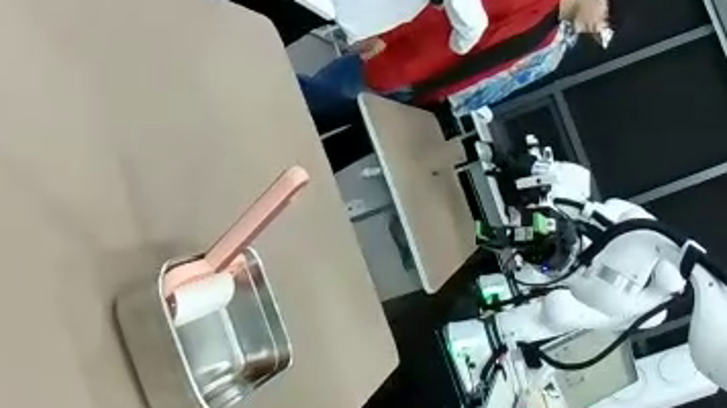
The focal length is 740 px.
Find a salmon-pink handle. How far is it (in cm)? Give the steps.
Location: (291, 182)
Edge pixels: (211, 266), (303, 170)
Apparent size = √((303 - 211)² + (266 - 170)²) = 133 px
Actual size ≈ 10.5 cm
Distance = focal length · actual size / apparent size = 740 · 10.5 / 133 = 58.4 cm
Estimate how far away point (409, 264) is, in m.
2.058
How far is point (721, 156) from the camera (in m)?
3.658
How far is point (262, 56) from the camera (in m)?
1.065
